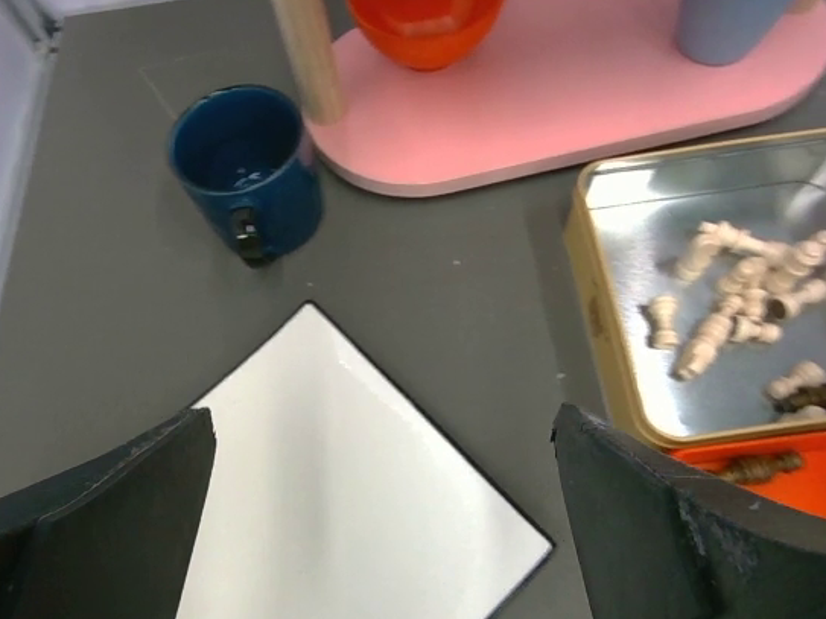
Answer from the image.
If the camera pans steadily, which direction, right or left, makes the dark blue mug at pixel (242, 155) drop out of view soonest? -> Right
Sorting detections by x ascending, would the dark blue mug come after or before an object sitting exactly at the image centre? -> Before
